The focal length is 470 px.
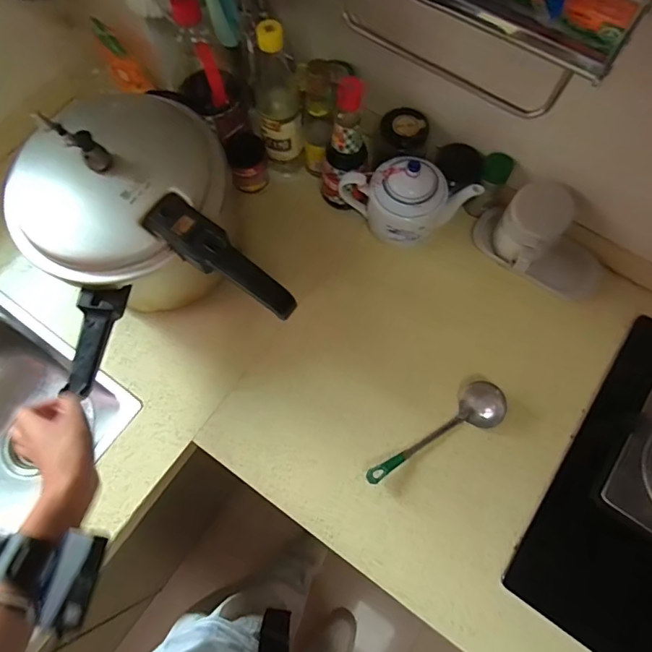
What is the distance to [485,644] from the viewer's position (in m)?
0.567

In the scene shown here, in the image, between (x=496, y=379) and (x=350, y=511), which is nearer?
(x=350, y=511)

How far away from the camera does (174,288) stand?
694 mm

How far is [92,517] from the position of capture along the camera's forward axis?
2.033 ft

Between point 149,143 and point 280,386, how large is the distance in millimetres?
363

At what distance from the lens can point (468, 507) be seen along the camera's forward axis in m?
0.622

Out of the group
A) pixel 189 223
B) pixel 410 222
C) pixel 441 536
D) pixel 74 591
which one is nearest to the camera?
pixel 74 591

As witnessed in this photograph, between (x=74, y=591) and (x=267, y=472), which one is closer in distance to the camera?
(x=74, y=591)

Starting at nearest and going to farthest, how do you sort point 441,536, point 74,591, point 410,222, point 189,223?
point 74,591
point 189,223
point 441,536
point 410,222

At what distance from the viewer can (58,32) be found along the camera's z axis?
0.732 m

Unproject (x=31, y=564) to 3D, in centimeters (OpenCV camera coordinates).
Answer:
(-23.4, 18.9, 37.4)

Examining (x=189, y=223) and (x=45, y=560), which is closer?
(x=45, y=560)

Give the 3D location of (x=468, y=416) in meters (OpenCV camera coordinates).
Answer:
(0.198, 0.126, 0.655)

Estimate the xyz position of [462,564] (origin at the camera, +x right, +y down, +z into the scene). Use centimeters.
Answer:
(17.5, 30.4, 60.2)

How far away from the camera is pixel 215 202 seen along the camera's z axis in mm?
566

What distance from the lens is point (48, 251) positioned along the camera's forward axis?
54.7cm

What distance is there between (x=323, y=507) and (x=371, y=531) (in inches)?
2.75

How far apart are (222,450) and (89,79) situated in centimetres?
68.5

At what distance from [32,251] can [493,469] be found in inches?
25.22

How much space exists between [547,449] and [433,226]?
353 mm

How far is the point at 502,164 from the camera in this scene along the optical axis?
26.76 inches

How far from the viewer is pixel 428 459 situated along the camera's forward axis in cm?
63.8

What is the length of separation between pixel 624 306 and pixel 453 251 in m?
0.266
